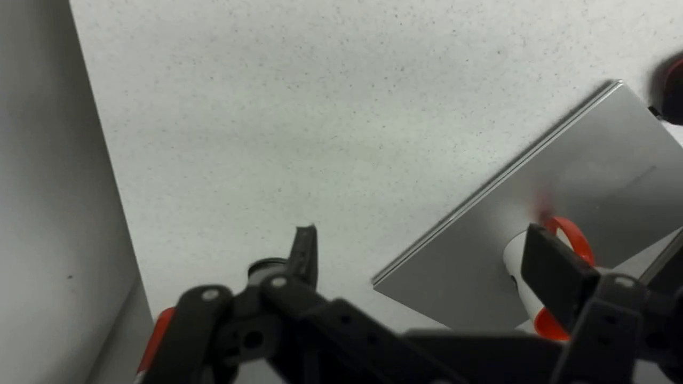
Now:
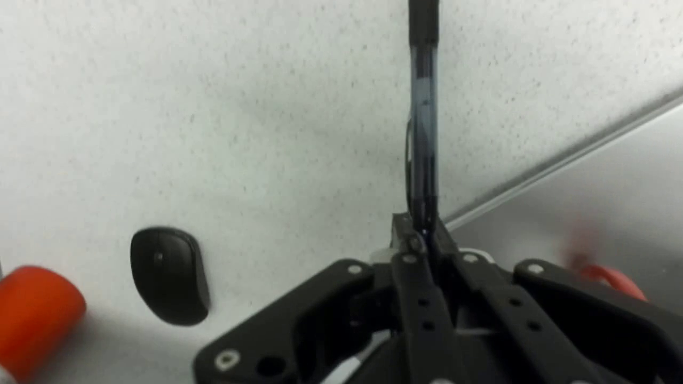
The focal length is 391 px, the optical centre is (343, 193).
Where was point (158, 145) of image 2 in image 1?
[259, 209]
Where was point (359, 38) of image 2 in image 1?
[379, 121]
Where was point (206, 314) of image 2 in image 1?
hidden
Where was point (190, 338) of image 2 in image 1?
hidden
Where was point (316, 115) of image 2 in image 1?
[359, 168]
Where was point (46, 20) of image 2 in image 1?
[179, 155]
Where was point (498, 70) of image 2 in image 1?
[467, 119]
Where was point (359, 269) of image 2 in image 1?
on the gripper
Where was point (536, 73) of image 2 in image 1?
[490, 115]
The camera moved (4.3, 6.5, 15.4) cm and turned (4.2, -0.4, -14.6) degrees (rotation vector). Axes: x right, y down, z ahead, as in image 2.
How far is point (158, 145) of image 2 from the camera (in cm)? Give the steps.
Match in image 1: (259, 209)
Lens distortion: small
Corrected for the turn = (259, 209) rotated by (-4.2, 0.4, 14.6) degrees = (257, 216)
Shift in x = 257 − 158 = 99 px
Pixels from centre = 257 − 343 = -86 px
Depth = (focal length × move right − pixels from centre × move ahead) ÷ shift = (391 × 4.3 − (-86) × 15.4) ÷ 99 = (1681.3 − (-1324.4)) ÷ 99 = 3005.7 ÷ 99 = 30.4 cm
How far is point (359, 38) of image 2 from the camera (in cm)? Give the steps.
Match in image 1: (379, 121)
Lens distortion: small
Corrected for the turn = (379, 121) rotated by (-4.2, 0.4, 14.6) degrees = (395, 162)
Shift in y = 162 − 38 = 124 px
Pixels from centre = 162 − 193 = -31 px
Depth = (focal length × move down − pixels from centre × move ahead) ÷ shift = (391 × 6.5 − (-31) × 15.4) ÷ 124 = (2541.5 − (-477.4)) ÷ 124 = 3018.9 ÷ 124 = 24.3 cm
